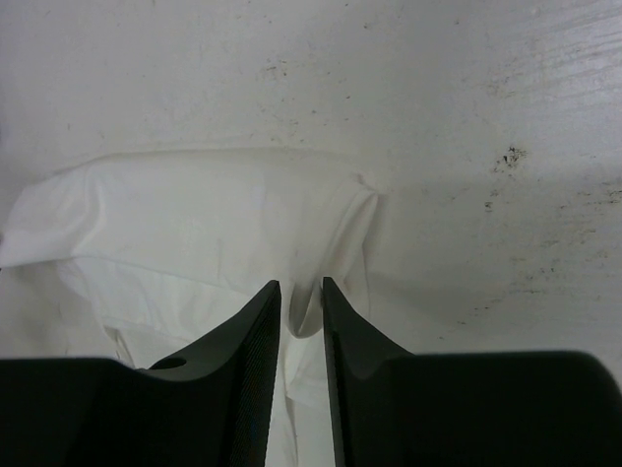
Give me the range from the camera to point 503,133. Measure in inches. About 5.3 in
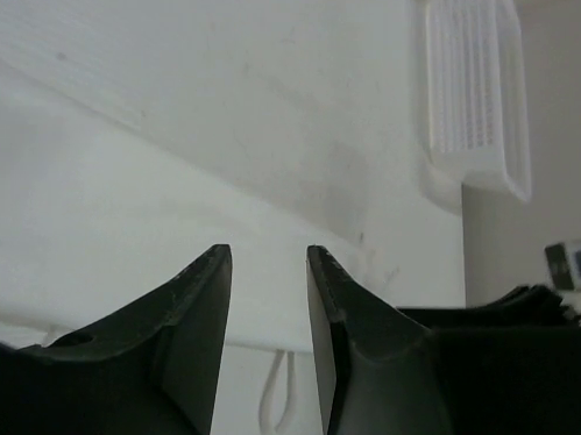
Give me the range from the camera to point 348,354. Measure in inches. About 2.7 in
